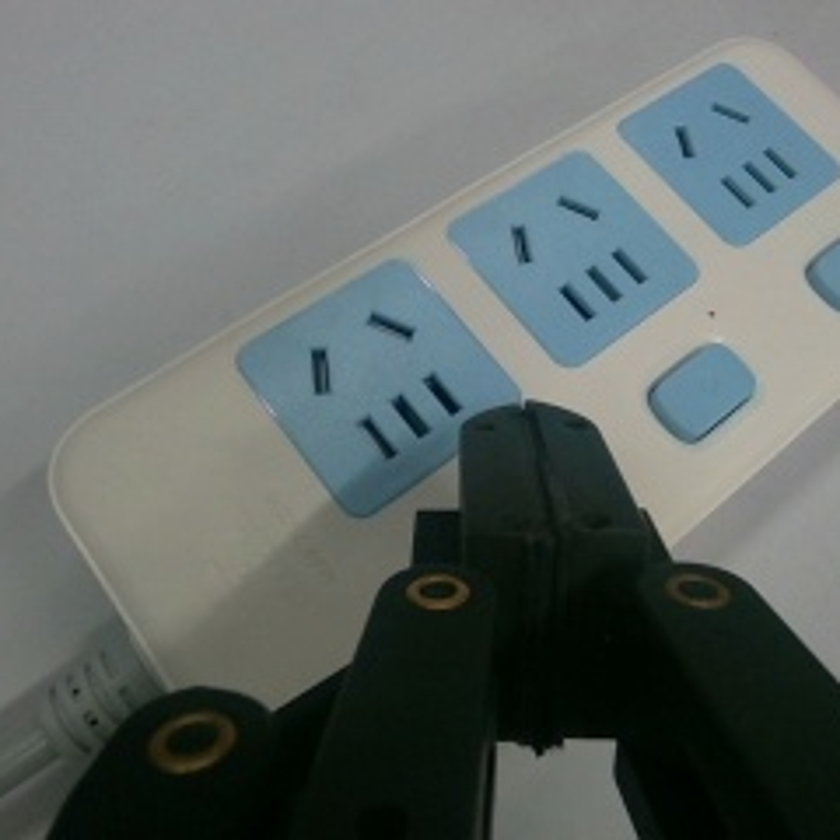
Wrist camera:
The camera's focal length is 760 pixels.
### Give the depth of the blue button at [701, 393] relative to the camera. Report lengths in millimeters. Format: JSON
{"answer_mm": 128}

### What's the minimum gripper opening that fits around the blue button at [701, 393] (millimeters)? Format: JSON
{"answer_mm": 12}

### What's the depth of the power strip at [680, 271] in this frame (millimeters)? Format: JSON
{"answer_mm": 137}

